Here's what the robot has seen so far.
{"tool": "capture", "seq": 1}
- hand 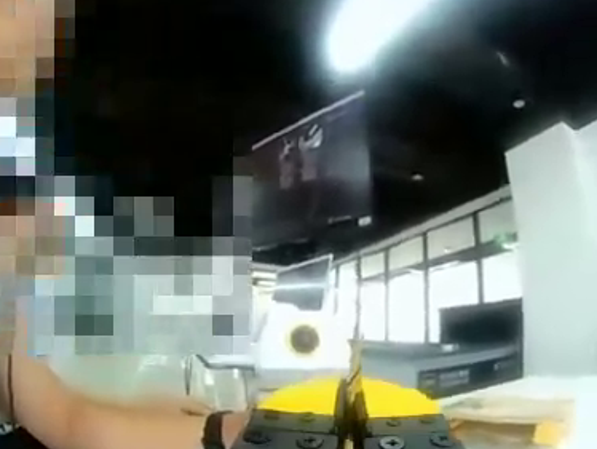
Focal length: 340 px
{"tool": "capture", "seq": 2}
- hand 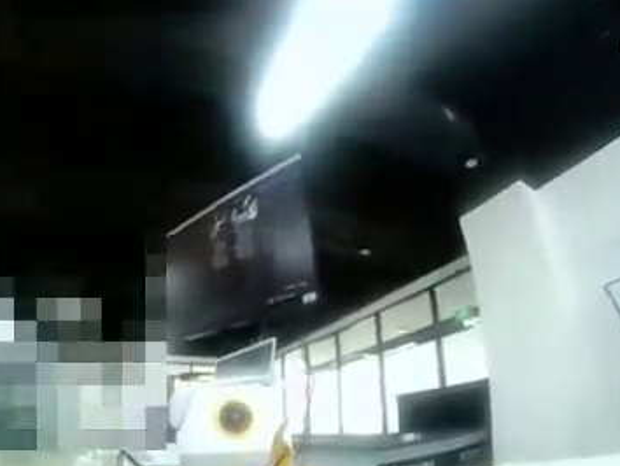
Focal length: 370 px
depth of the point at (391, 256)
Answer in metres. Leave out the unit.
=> 3.69
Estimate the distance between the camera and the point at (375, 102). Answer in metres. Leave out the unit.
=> 2.33
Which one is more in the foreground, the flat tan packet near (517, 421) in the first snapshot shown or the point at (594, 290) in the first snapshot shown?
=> flat tan packet near (517, 421) in the first snapshot shown
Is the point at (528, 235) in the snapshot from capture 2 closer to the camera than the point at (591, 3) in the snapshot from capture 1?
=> no
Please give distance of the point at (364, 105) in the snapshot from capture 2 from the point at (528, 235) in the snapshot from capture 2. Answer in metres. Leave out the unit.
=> 1.51
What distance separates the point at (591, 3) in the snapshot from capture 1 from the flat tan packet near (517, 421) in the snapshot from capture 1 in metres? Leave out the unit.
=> 2.49
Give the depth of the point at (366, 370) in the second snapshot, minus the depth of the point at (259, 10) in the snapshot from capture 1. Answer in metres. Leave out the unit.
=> 2.69
